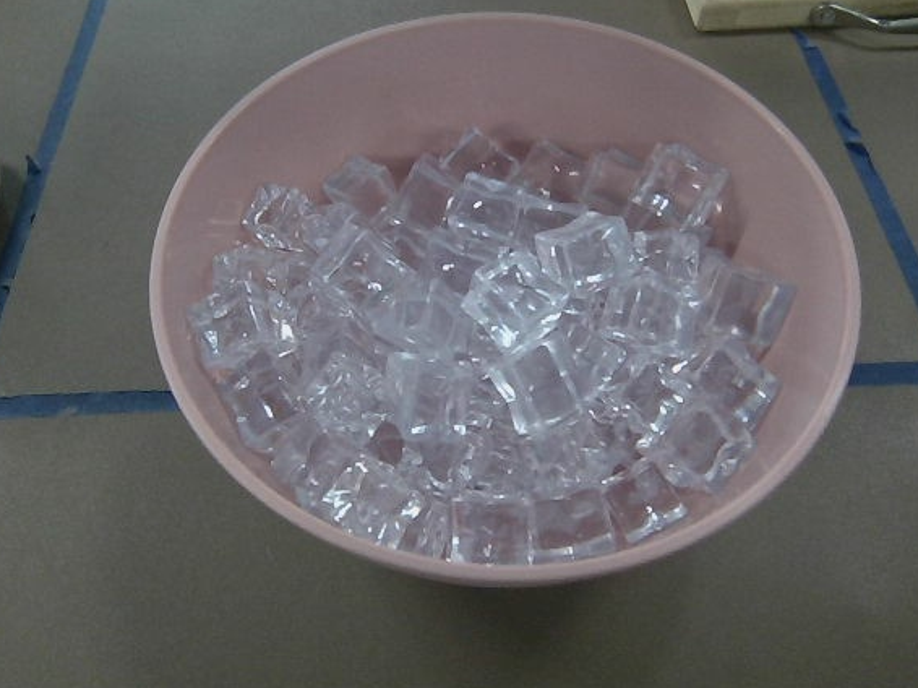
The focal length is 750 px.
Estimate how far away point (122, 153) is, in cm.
37.5
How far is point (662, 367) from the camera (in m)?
0.238
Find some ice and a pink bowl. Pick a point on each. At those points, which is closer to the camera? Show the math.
Ice: at (495, 351), depth ≈ 24.3 cm
Pink bowl: at (495, 78), depth ≈ 29.0 cm
Depths: 24.3 < 29.0
Closer: ice
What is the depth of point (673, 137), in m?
0.277
